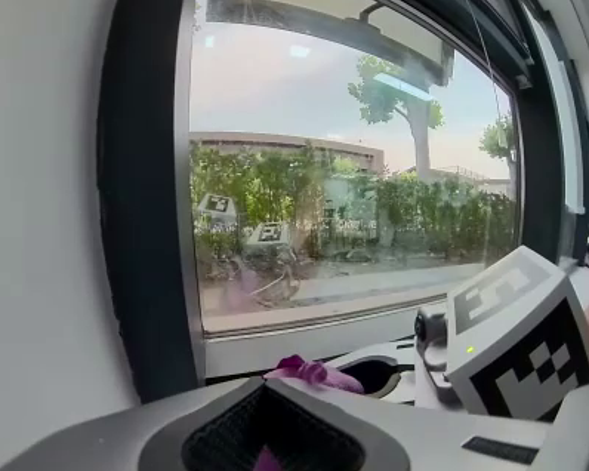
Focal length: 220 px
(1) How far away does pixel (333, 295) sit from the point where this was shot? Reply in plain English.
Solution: Pixel (333, 295) lies at roughly 12.9in from the camera.
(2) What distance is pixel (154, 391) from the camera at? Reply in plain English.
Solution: The depth of pixel (154, 391) is 4.3in.
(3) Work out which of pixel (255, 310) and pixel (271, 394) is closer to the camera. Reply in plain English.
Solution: Pixel (255, 310) and pixel (271, 394) differ in depth, and the closer of them is pixel (271, 394).
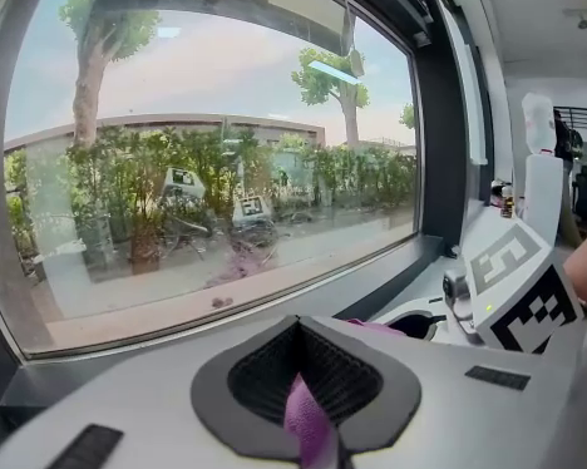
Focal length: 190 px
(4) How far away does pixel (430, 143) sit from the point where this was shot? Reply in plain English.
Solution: Pixel (430, 143) lies at roughly 16.9in from the camera.
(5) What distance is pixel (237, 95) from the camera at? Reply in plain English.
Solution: The depth of pixel (237, 95) is 7.9in.
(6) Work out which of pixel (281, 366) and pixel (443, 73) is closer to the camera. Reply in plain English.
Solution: Pixel (281, 366) and pixel (443, 73) differ in depth, and the closer of them is pixel (281, 366).
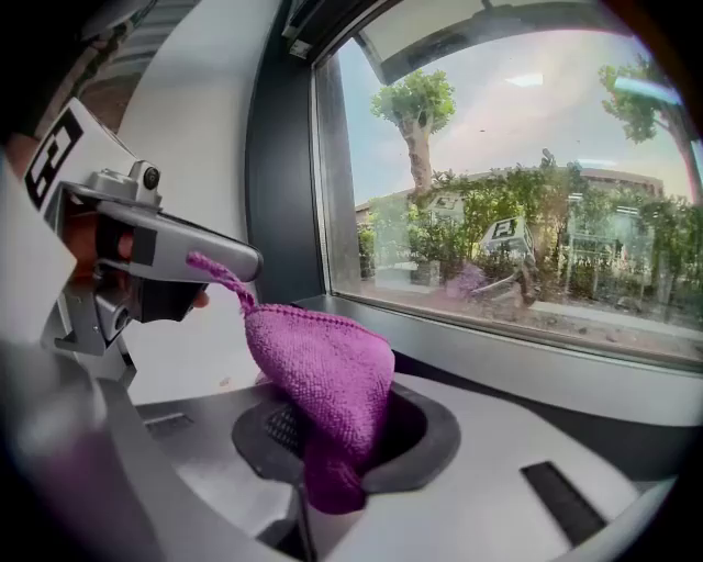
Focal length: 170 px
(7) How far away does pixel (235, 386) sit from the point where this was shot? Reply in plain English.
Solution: Pixel (235, 386) lies at roughly 6.2in from the camera.
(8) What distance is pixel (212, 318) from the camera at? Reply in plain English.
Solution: The depth of pixel (212, 318) is 9.0in.
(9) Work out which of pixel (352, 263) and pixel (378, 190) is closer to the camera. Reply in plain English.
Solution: Pixel (352, 263) and pixel (378, 190) differ in depth, and the closer of them is pixel (378, 190).
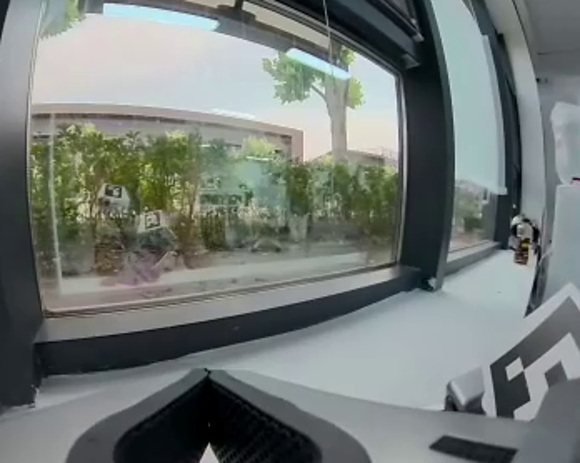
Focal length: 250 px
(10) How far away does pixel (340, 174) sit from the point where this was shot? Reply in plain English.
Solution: Pixel (340, 174) lies at roughly 23.8in from the camera.
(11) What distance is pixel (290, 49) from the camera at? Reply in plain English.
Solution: The depth of pixel (290, 49) is 18.8in.
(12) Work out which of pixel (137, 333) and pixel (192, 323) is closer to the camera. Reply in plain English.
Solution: Pixel (137, 333) and pixel (192, 323) differ in depth, and the closer of them is pixel (137, 333).
